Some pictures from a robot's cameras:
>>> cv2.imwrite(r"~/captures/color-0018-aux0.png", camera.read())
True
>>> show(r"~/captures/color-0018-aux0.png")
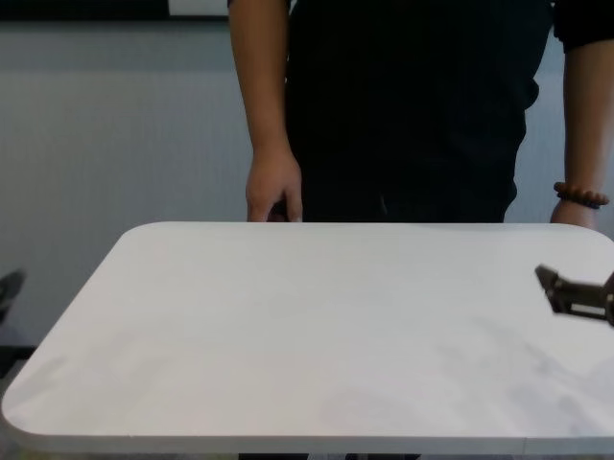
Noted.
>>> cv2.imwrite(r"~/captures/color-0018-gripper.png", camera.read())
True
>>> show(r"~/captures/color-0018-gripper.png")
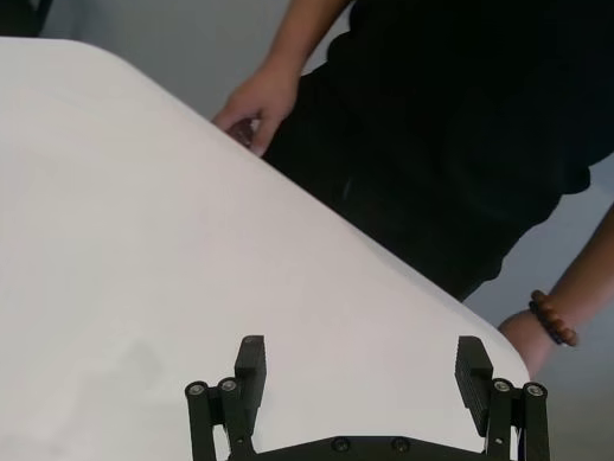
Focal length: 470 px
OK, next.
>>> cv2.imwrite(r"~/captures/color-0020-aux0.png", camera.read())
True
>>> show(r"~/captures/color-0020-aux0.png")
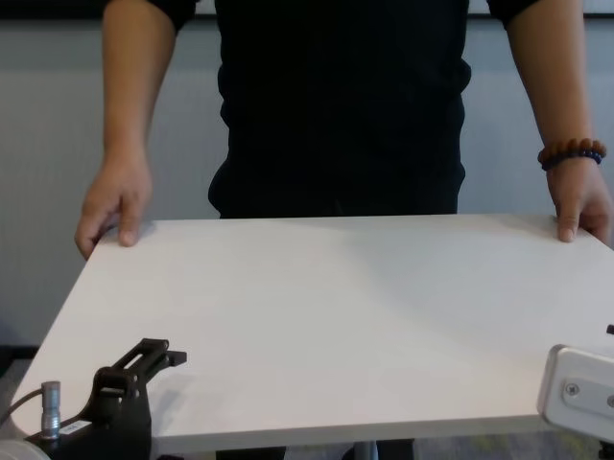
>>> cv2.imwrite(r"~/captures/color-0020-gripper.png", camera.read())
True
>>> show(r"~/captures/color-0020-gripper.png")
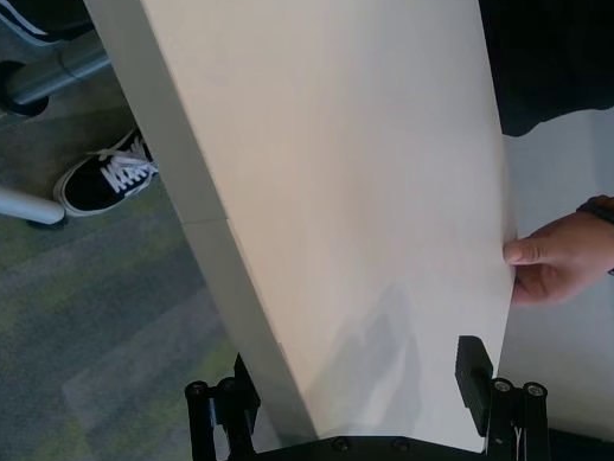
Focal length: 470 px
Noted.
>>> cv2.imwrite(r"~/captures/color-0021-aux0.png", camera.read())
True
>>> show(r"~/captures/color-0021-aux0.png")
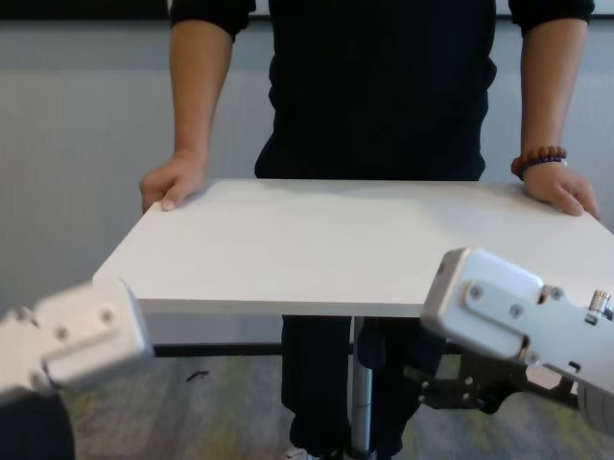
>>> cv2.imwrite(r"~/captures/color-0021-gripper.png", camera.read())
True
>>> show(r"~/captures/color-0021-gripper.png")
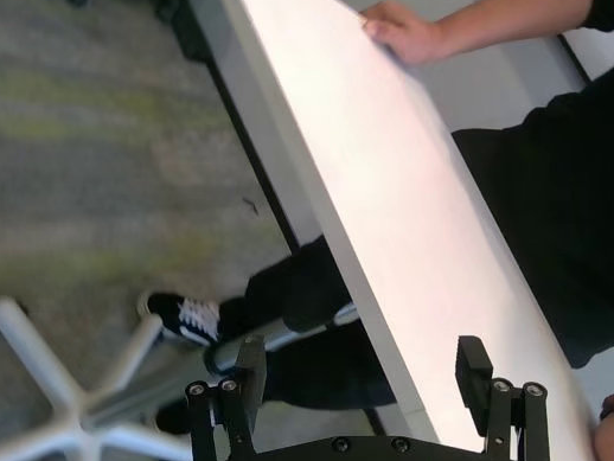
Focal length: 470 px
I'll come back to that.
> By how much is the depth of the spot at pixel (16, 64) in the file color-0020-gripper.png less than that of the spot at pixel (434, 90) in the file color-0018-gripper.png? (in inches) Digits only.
3.8
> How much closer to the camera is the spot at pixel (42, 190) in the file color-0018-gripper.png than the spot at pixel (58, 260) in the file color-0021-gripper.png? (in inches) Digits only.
26.4
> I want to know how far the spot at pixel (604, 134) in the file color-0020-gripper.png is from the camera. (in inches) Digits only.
42.3
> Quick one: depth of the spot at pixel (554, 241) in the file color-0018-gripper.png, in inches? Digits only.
47.9
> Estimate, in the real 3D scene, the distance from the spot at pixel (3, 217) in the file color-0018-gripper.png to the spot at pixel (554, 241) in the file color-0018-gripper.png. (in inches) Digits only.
49.4
